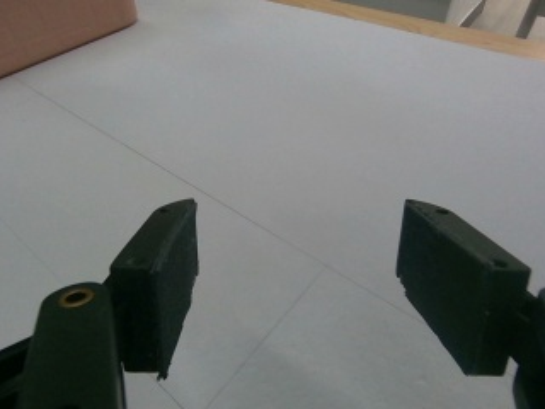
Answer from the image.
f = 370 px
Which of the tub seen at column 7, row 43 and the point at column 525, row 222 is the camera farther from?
The tub seen at column 7, row 43 is the farther one.

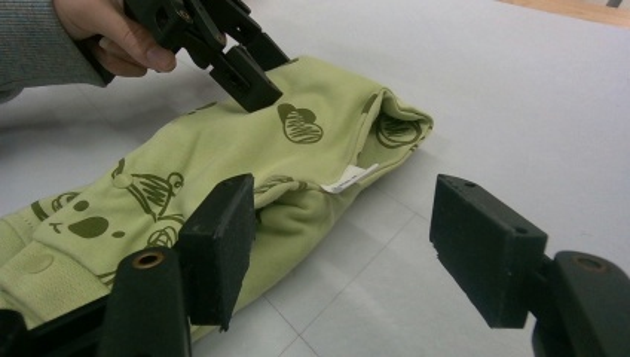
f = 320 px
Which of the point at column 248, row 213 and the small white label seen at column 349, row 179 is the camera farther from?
The small white label seen at column 349, row 179 is the farther one.

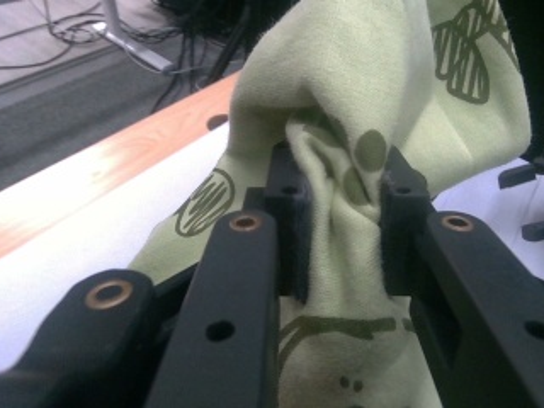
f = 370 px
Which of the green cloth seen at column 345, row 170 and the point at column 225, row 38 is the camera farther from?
The point at column 225, row 38 is the farther one.

